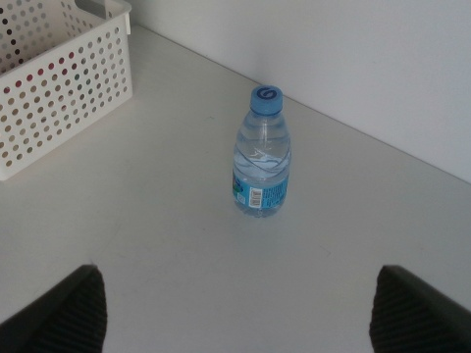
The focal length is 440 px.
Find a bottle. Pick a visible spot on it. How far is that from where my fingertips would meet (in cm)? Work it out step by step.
Where the fingertips would meet: at (238, 298), depth: about 11.9 cm
Bottle: at (261, 156), depth: about 45.6 cm
Ahead = object depth - fingertip depth = 45.6 - 11.9 = 33.7 cm
Right of the fingertips: about 4.4 cm
Down from the fingertips: about -5.5 cm
Straight-line distance = sqrt(ahead^2 + right^2 + down^2) = sqrt(33.7^2 + 4.4^2 + (-5.5)^2) = 34.4 cm
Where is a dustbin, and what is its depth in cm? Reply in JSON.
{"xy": [21, 93], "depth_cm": 52.6}
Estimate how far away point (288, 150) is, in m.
0.476
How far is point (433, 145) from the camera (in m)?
0.591
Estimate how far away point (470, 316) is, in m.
0.088
